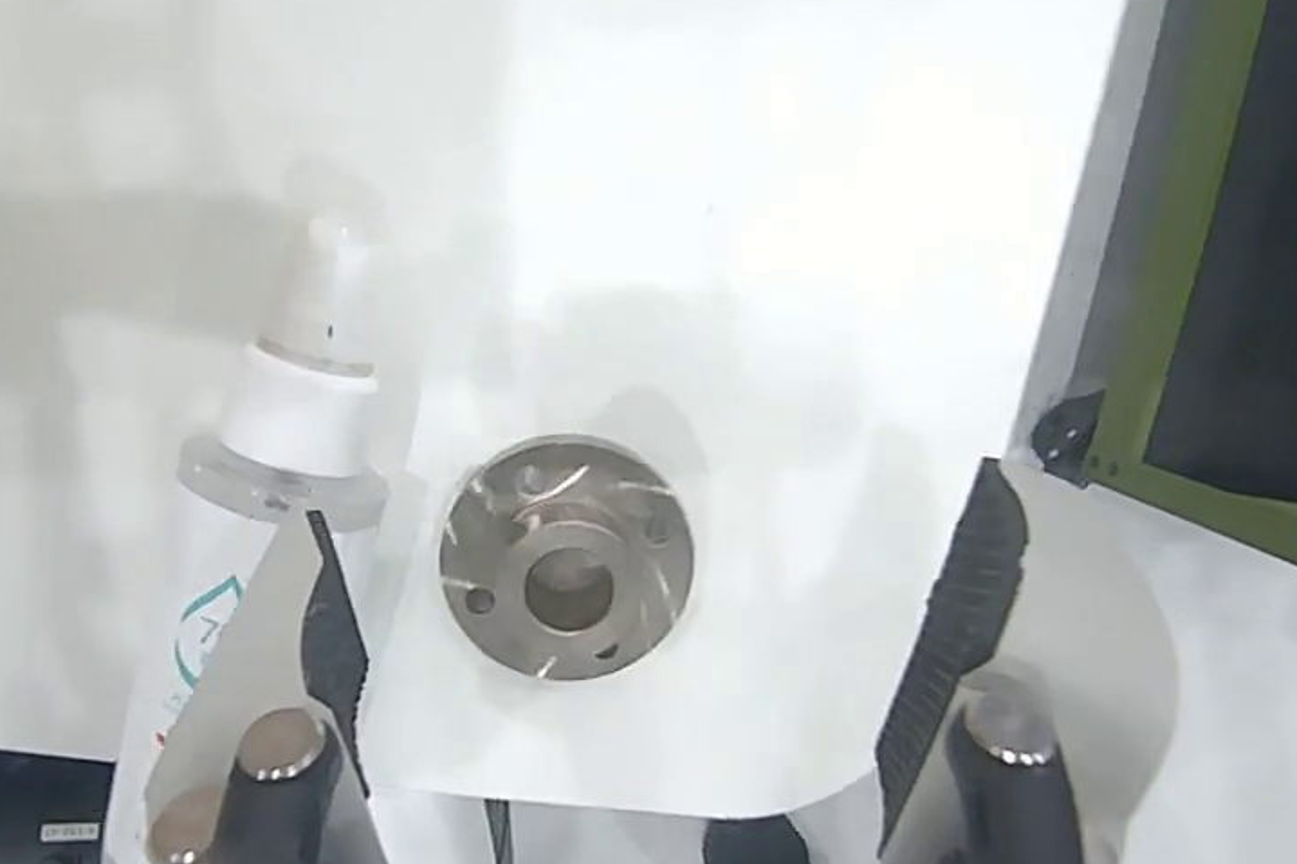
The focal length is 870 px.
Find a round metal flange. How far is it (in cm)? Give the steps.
Position in the image: (567, 547)
Edges: (441, 559), (691, 559)
Span in pixels = 691 - 441 = 250 px
True span ≈ 5.5 cm
Depth = focal length · true span / span in pixels = 870 · 5.5 / 250 = 19.1 cm
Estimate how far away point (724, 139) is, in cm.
17.6
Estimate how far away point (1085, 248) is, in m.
0.801
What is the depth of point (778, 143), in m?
0.177
